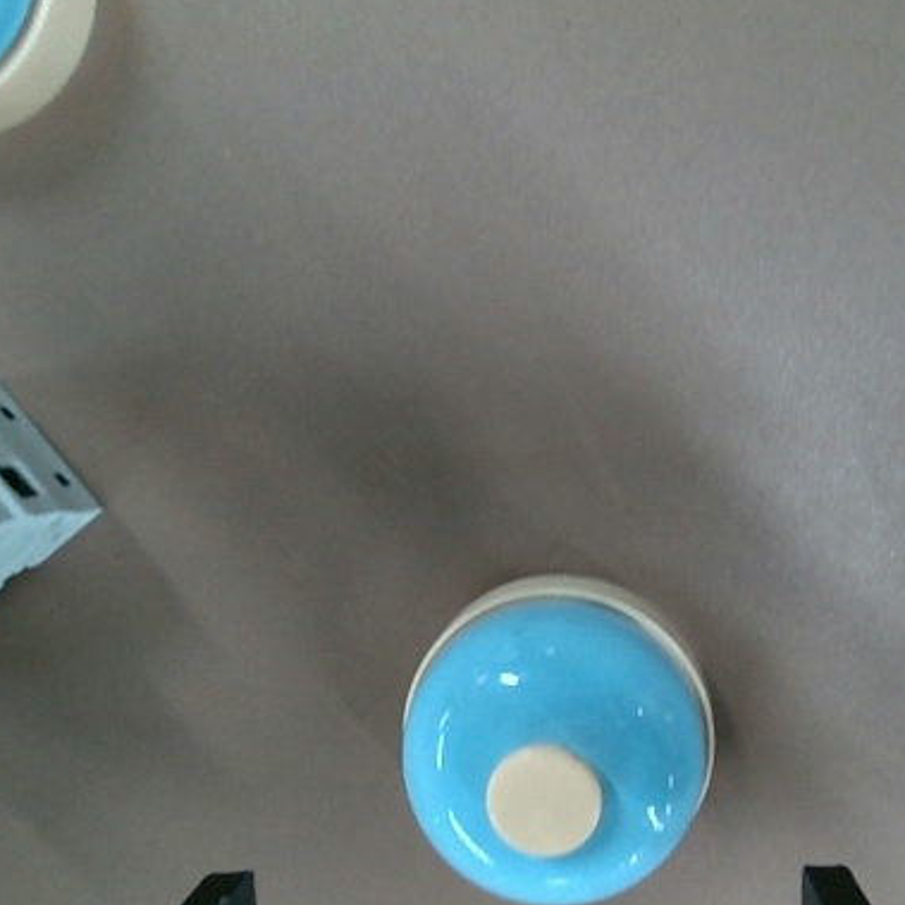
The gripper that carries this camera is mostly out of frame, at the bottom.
Q1. Estimate the distance between the fingertips and the blue bell at (559,736).
A1. 28 millimeters.

